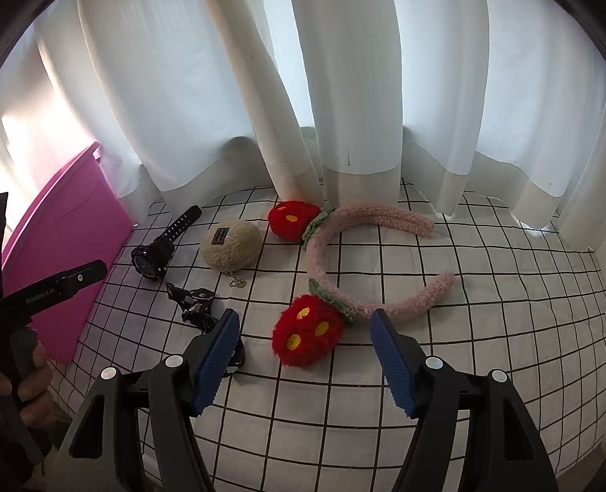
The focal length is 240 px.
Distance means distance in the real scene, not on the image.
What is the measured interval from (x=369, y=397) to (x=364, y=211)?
7.89 inches

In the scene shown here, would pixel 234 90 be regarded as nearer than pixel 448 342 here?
No

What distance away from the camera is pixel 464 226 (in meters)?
0.265

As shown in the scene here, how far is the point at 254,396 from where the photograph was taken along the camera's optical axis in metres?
0.187

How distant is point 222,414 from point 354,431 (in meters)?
0.122

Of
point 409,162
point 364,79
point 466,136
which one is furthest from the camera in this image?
point 409,162

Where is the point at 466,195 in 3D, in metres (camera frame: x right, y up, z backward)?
(0.246, 0.080, -0.298)

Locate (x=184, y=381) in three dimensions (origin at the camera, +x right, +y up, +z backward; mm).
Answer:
(-41, -45, -65)

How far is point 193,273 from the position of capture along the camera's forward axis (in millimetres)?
286

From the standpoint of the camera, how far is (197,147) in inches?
11.87

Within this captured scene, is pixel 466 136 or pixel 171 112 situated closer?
pixel 466 136

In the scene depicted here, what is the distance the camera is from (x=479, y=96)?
0.153m

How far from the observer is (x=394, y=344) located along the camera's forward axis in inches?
3.29

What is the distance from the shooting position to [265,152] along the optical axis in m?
0.254

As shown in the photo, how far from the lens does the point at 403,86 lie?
233 mm

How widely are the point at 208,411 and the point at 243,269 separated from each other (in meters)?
0.165

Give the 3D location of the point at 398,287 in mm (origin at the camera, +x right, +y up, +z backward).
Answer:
(99, -43, -234)

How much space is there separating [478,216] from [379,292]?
0.639 feet

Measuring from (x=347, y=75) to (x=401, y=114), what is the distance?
7.7cm

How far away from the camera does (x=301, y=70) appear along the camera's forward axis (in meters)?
0.243

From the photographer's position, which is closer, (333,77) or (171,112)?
(333,77)

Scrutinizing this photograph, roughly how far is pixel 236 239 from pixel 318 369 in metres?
0.159

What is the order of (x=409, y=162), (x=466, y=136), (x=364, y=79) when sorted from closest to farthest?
(x=364, y=79) → (x=466, y=136) → (x=409, y=162)
